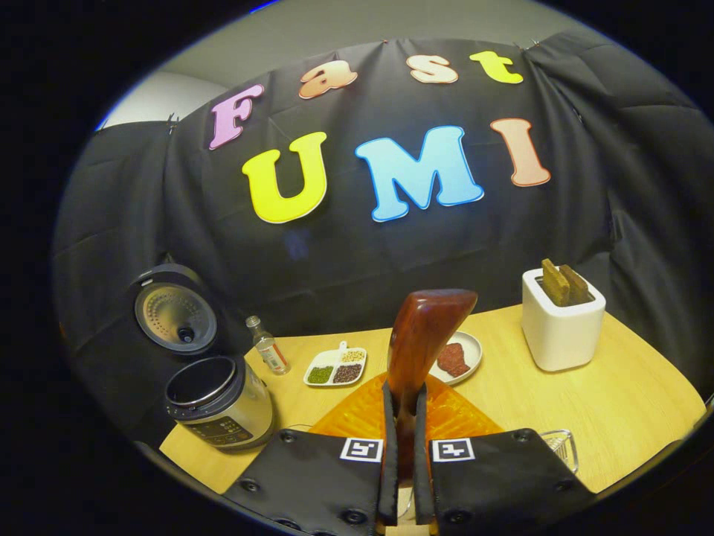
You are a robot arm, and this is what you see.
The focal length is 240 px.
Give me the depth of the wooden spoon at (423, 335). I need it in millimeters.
About 88 mm from the camera.
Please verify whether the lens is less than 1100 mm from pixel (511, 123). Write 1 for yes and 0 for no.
1
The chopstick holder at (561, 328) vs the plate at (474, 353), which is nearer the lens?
The chopstick holder, I think.
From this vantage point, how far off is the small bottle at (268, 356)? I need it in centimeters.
The depth is 58.1 cm.
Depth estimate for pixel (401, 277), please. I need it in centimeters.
Maybe 77.0 cm.
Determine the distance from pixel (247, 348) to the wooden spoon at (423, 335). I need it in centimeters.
~104.4 cm
